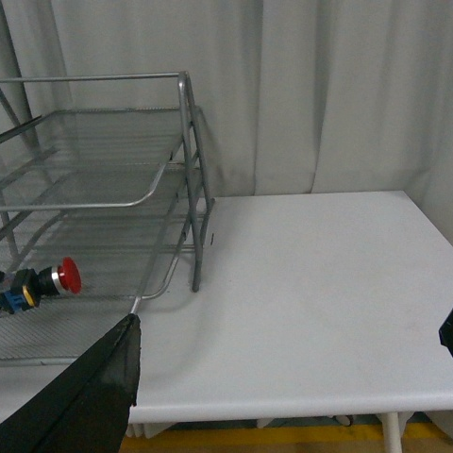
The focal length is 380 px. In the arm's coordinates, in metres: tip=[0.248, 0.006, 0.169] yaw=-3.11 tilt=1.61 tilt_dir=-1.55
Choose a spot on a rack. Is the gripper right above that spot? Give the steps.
Rack: pixel (187, 178)
Where the gripper would land: below the image
Gap right in the image ≈ -0.092 m
Gap up in the image ≈ 0.399 m
Image right, in the arm's axes = (cos(yaw), sin(yaw)) = (cos(-3.11), sin(-3.11)) = (-1.000, -0.032)
Image up, in the arm's axes = (-sin(yaw), cos(yaw)) = (0.032, -1.000)
Move = gap right × image right + gap up × image up = -0.092 × (-1.000, -0.032) + 0.399 × (0.032, -1.000) = (0.105, -0.396) m
Goal = tip + move = (0.248, 0.006) + (0.105, -0.396) = (0.353, -0.390) m
Length of the move = √(0.105² + (-0.396)²) = 0.410 m
Lined up (within 0.02 m)? 0.410 ≥ 0.02, so no
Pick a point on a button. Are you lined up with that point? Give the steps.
Button: pixel (36, 284)
Where the gripper would land: below the image
Gap right in the image ≈ -0.210 m
Gap up in the image ≈ 0.210 m
Image right, in the arm's axes = (cos(yaw), sin(yaw)) = (cos(-3.11), sin(-3.11)) = (-1.000, -0.032)
Image up, in the arm's axes = (-sin(yaw), cos(yaw)) = (0.032, -1.000)
Move = gap right × image right + gap up × image up = -0.210 × (-1.000, -0.032) + 0.210 × (0.032, -1.000) = (0.217, -0.203) m
Goal = tip + move = (0.248, 0.006) + (0.217, -0.203) = (0.465, -0.197) m
Length of the move = √(0.217² + (-0.203)²) = 0.297 m
Lined up (within 0.02 m)? 0.297 ≥ 0.02, so no
